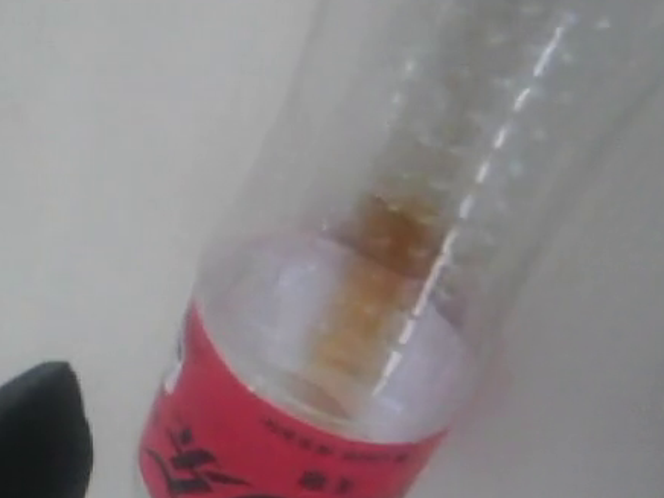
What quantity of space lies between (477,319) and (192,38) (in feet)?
0.333

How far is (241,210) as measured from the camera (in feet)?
0.675

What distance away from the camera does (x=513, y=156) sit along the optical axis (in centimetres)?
16.5

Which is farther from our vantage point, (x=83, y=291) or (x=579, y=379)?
(x=83, y=291)

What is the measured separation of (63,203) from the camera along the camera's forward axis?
0.237 meters

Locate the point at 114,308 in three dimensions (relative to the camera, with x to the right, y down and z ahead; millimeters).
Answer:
(-68, 19, 241)

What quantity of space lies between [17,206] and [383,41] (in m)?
0.138

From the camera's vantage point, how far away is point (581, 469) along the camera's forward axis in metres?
0.182

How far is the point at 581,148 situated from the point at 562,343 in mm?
47

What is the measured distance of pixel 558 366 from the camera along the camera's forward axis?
177 millimetres

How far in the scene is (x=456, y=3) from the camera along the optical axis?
0.162m

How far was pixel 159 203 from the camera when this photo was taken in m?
0.219

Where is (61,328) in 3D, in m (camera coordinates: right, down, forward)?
(-0.089, 0.026, 0.256)

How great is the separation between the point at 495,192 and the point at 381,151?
2.9cm

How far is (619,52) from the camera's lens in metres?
0.150

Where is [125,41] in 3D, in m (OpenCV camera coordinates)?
(-0.055, -0.055, 0.207)

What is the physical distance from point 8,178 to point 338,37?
126 mm

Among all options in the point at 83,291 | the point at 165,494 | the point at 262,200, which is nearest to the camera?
the point at 165,494

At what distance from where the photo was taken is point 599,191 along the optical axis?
6.30 inches

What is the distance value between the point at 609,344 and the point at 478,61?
71 mm

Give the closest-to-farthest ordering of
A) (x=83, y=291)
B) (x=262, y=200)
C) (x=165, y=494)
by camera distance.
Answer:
(x=165, y=494) → (x=262, y=200) → (x=83, y=291)

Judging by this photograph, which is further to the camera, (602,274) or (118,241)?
(118,241)

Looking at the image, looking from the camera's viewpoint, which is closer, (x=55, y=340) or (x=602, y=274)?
(x=602, y=274)
